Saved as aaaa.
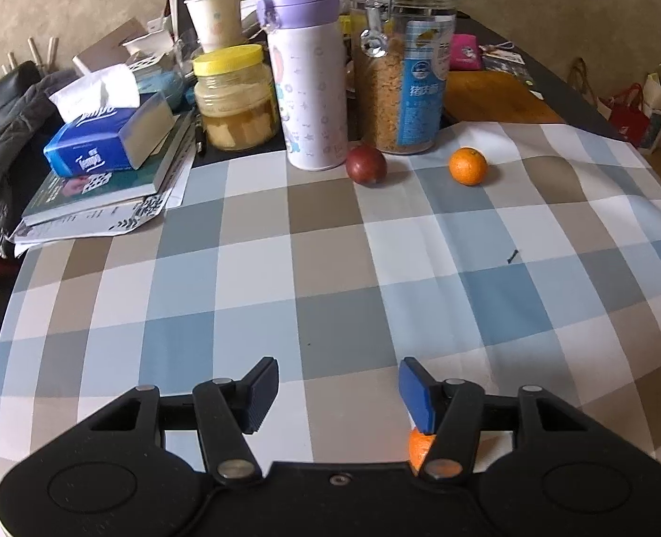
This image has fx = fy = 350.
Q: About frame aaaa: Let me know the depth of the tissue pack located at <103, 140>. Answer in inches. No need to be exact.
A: About 12 inches
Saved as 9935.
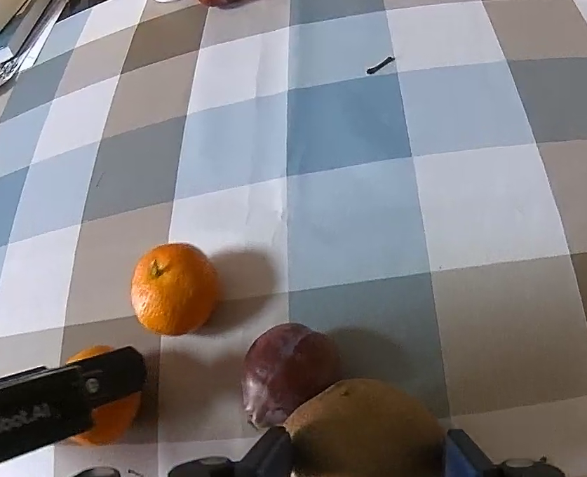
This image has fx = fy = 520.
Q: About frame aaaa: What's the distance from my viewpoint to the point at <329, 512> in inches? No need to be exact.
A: About 2 inches
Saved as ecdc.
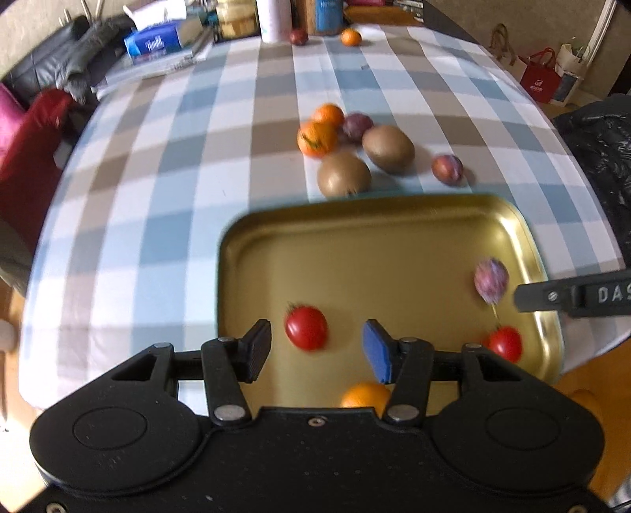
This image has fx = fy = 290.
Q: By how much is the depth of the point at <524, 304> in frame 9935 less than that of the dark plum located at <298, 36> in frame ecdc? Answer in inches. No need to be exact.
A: 9 inches
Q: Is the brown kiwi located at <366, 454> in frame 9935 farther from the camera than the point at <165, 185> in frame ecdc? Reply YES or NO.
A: NO
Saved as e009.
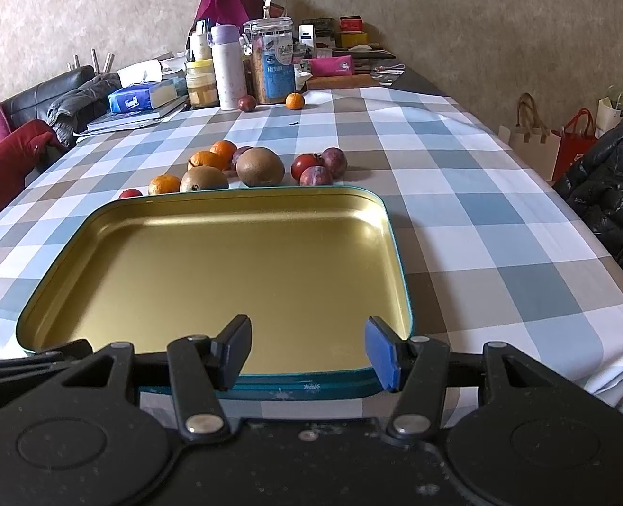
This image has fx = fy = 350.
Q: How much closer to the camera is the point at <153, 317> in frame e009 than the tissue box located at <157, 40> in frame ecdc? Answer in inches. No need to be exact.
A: 7 inches
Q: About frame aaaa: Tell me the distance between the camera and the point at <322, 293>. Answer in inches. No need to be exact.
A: About 10 inches
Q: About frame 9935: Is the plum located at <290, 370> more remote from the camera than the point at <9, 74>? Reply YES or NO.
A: NO
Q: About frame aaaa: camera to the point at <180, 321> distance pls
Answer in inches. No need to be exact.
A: About 10 inches
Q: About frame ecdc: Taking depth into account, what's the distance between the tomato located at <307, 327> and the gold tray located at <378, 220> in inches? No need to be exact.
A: About 5 inches
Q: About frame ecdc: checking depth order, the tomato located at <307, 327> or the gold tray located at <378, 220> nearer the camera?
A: The tomato
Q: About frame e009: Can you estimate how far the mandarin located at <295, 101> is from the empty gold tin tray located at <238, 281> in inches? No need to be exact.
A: About 19 inches
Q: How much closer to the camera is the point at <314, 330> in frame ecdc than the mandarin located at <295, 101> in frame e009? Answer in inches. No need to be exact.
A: 17 inches
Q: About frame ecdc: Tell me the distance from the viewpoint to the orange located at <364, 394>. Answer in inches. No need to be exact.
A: About 8 inches
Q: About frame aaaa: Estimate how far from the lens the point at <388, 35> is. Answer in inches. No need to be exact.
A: About 10 inches
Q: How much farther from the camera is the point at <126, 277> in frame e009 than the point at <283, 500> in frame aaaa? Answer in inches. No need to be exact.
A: 10 inches
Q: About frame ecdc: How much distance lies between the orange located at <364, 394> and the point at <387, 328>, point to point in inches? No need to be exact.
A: About 3 inches
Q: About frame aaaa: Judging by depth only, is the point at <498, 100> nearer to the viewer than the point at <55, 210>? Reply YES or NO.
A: NO
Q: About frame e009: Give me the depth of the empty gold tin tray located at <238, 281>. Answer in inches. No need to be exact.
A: About 11 inches
